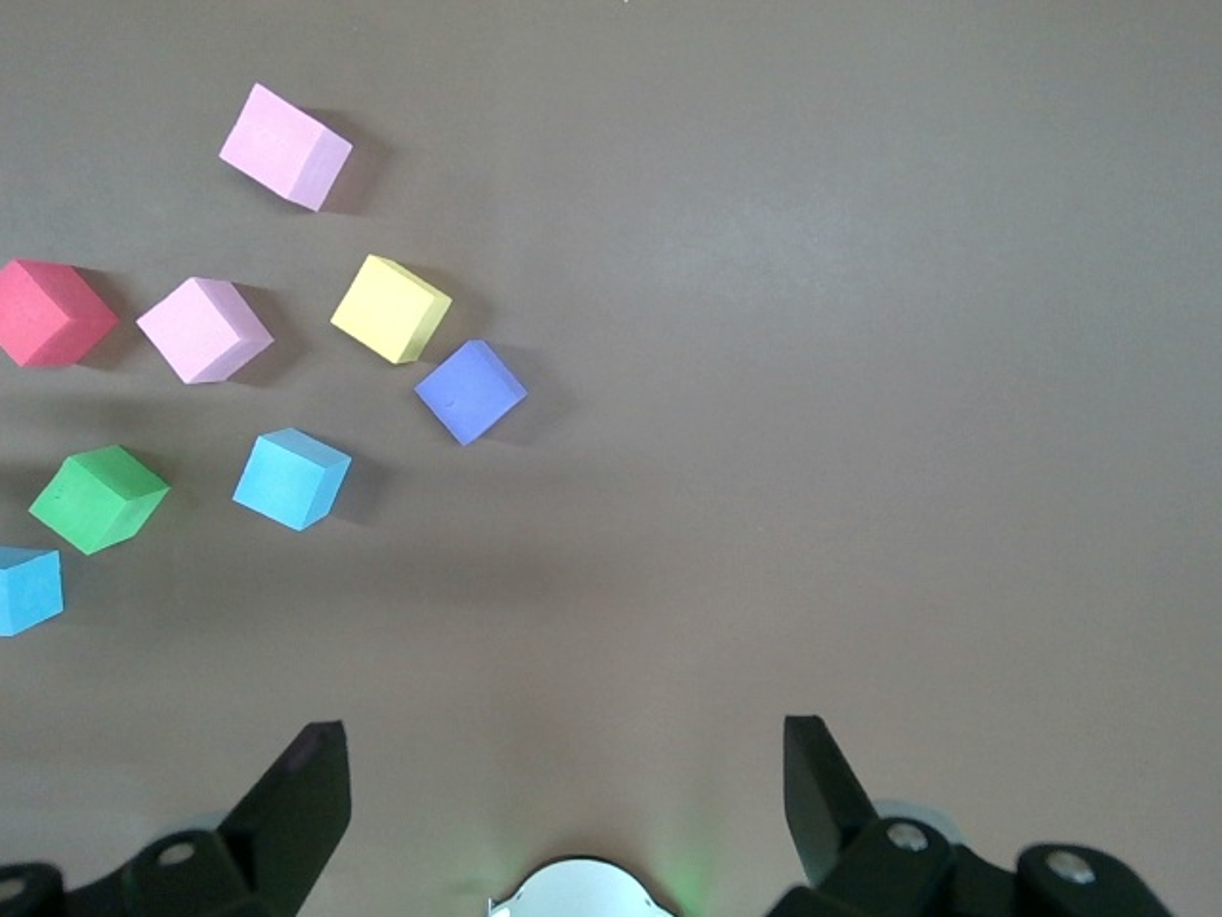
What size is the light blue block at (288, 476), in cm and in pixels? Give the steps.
Physical size: about 7.5 cm
Edge pixels: (250, 458), (334, 498)
Apparent size = sqrt((334 - 250)^2 + (498 - 458)^2) = 93 px
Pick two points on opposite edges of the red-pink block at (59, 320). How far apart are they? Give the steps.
Physical size: about 8.2 cm
Edge pixels: (59, 264), (59, 363)
Apparent size = 363 - 264 = 99 px
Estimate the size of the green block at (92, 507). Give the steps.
Physical size: about 8.3 cm
Edge pixels: (69, 539), (131, 457)
Apparent size = sqrt((131 - 69)^2 + (539 - 457)^2) = 103 px
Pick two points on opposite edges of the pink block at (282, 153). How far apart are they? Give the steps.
Physical size: about 6.2 cm
Edge pixels: (263, 185), (306, 115)
Apparent size = sqrt((306 - 263)^2 + (185 - 115)^2) = 82 px
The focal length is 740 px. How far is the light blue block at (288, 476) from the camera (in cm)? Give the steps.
Distance = focal length * physical size / apparent size = 740 * 7.5 / 93 = 59.7 cm
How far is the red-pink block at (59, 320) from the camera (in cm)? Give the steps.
Distance = focal length * physical size / apparent size = 740 * 8.2 / 99 = 61.3 cm
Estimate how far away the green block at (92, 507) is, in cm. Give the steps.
Distance = focal length * physical size / apparent size = 740 * 8.3 / 103 = 59.6 cm
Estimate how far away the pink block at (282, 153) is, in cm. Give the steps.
Distance = focal length * physical size / apparent size = 740 * 6.2 / 82 = 56.0 cm
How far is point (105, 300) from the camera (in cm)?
63.7
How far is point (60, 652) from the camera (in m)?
0.695
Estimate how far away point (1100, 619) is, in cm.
66.2
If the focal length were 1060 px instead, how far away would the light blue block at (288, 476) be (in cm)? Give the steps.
Distance = focal length * physical size / apparent size = 1060 * 7.5 / 93 = 85.5 cm
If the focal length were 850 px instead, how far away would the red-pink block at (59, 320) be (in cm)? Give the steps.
Distance = focal length * physical size / apparent size = 850 * 8.2 / 99 = 70.4 cm
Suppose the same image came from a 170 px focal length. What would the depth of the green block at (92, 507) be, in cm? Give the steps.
Distance = focal length * physical size / apparent size = 170 * 8.3 / 103 = 13.7 cm
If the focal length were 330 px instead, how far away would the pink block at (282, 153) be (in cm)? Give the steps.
Distance = focal length * physical size / apparent size = 330 * 6.2 / 82 = 25.0 cm
